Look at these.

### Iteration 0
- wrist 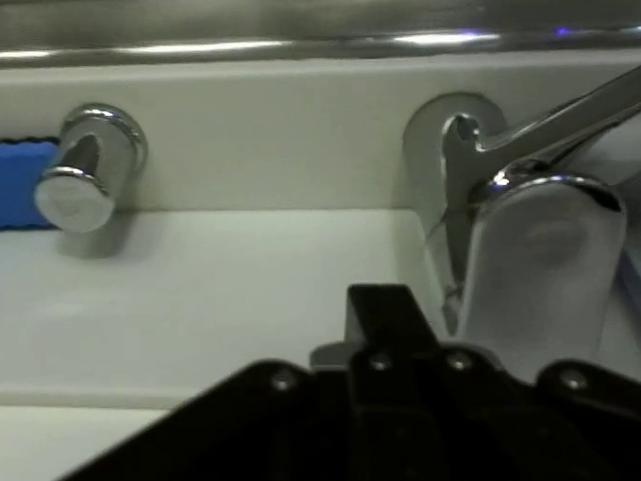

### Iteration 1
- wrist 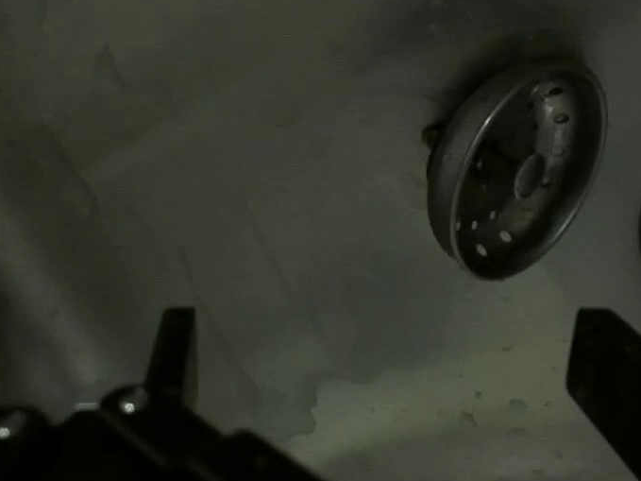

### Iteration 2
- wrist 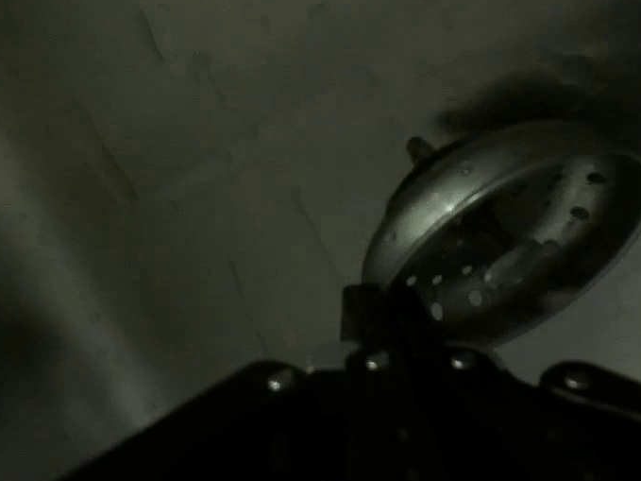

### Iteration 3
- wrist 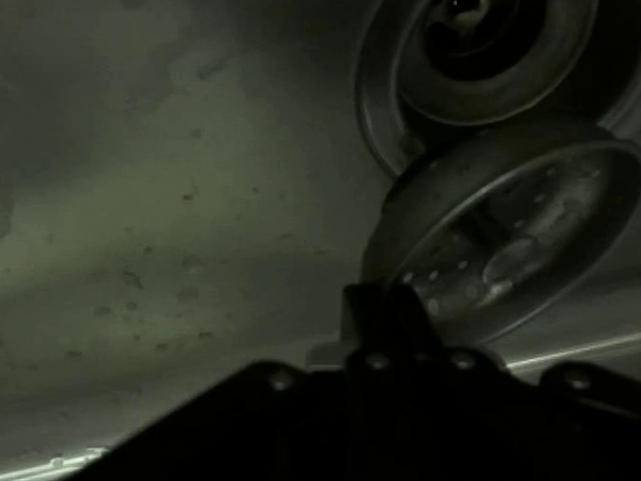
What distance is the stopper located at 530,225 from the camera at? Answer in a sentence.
It's about 20.6 centimeters away.
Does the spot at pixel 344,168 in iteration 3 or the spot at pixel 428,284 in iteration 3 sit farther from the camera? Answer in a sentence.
The more distant is the spot at pixel 344,168 in iteration 3.
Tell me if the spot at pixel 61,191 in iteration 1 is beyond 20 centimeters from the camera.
yes
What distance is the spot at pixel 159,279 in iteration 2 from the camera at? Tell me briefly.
Approximately 29.6 centimeters.
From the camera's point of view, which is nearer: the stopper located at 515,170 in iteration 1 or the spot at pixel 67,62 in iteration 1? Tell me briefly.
Should be the stopper located at 515,170 in iteration 1.
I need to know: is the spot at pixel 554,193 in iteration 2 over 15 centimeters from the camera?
yes
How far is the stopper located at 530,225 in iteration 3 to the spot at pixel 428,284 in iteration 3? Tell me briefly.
Around 3.3 centimeters.
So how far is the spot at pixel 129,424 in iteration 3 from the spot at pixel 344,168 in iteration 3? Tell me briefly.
roughly 13.7 centimeters
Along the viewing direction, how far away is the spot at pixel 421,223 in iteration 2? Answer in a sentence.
The spot at pixel 421,223 in iteration 2 sits about 16.2 centimeters away.
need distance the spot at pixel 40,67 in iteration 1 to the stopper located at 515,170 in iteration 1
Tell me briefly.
Looks like 21.1 centimeters.
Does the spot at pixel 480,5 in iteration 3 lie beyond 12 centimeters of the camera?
yes
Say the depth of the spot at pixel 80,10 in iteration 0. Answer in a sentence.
The camera is 44.2 centimeters from the spot at pixel 80,10 in iteration 0.
